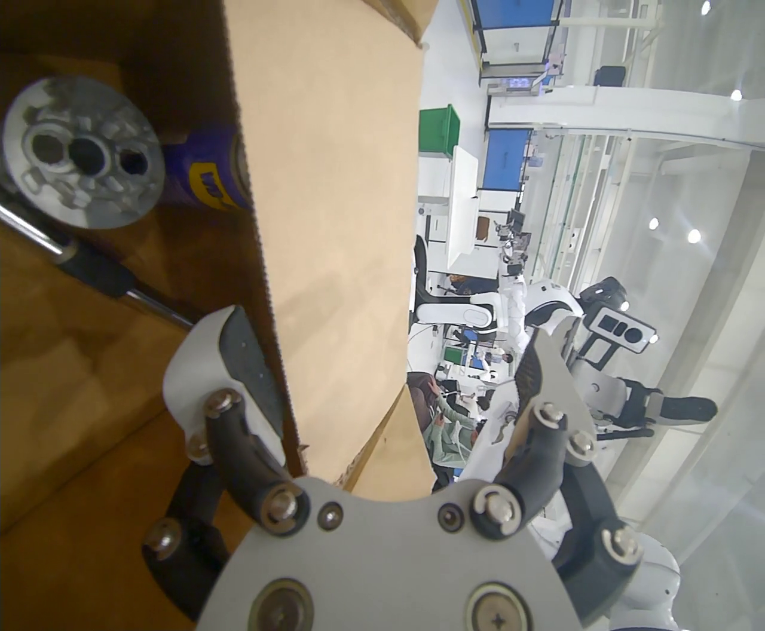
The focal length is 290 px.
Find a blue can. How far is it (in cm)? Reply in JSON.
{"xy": [205, 165], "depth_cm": 12.4}
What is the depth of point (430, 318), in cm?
203.3
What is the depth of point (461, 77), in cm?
336.3
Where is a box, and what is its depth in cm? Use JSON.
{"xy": [94, 461], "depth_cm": 16.2}
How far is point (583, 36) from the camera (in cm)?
397.6
